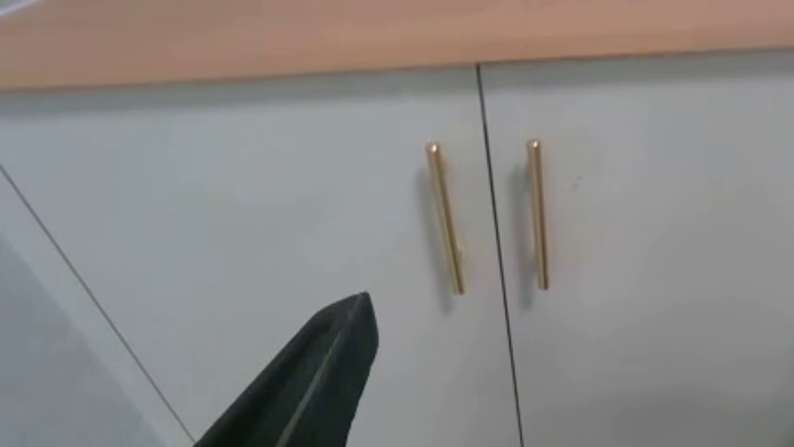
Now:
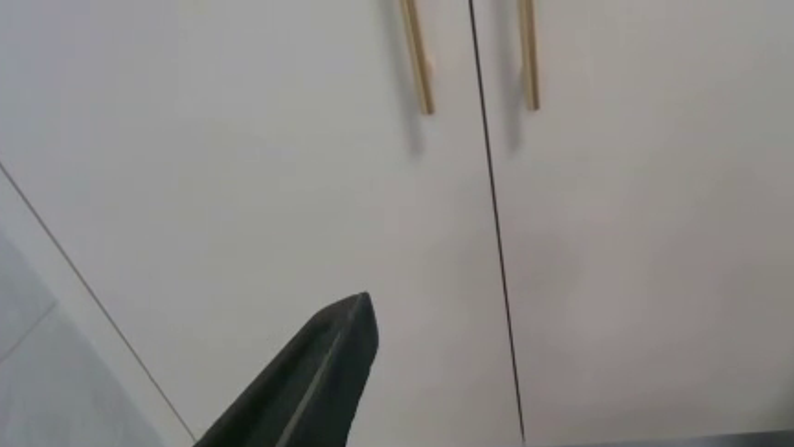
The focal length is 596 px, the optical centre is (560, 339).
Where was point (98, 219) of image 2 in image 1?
[181, 359]
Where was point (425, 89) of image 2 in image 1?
[456, 271]
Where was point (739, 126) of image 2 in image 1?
[712, 285]
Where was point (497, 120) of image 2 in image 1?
[513, 286]
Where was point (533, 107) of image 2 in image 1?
[544, 286]
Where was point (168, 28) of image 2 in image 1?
[252, 231]
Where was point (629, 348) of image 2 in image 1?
[622, 443]
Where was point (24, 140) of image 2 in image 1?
[129, 307]
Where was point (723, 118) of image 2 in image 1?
[698, 280]
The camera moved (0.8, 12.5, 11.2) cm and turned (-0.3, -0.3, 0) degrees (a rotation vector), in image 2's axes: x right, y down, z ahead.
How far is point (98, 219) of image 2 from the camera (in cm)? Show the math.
In image 1: (181, 359)
Lens distortion: too large to triangulate
Depth by eye ≈ 51.5 cm
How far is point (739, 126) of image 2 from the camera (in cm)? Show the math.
In image 1: (712, 285)
Lens distortion: small
Without the rotation = (712, 285) rotated by (0.3, 0.3, 0) degrees = (715, 282)
Disparity in y = 282 − 126 = 156 px
Pixels from centre = 282 − 339 = -57 px
Depth = (focal length × move down − pixels from centre × move ahead) ÷ disparity = (596 × 12.5 − (-57) × 11.2) ÷ 156 = (7450 − (-638.4)) ÷ 156 = 8088.4 ÷ 156 = 51.8 cm
